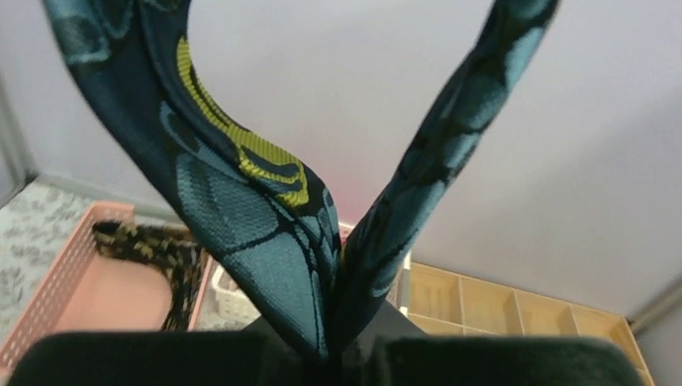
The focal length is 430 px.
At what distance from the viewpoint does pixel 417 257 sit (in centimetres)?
80.7

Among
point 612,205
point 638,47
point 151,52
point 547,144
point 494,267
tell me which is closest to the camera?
point 151,52

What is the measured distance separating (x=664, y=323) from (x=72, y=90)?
3.554 ft

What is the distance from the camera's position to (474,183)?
0.68 m

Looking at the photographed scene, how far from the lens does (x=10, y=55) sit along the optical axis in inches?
26.15

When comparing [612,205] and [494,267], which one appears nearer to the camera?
[612,205]

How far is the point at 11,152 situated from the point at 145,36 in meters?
0.93

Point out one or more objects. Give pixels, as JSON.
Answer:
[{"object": "tie", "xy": [242, 203]}]

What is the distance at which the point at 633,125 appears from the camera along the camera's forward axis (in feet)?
1.91

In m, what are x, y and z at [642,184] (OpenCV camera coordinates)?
(0.448, -0.012, 0.634)

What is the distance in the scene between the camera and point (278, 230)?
2.63 inches

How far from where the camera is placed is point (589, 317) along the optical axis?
0.80 metres

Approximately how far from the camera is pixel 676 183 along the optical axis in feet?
2.04

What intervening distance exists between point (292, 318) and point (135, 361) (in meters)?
0.04

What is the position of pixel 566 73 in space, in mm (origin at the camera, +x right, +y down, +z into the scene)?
(292, -154, 557)

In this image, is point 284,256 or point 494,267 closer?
point 284,256

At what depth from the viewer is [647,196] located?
0.64 meters

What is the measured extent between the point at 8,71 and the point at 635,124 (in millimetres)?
948
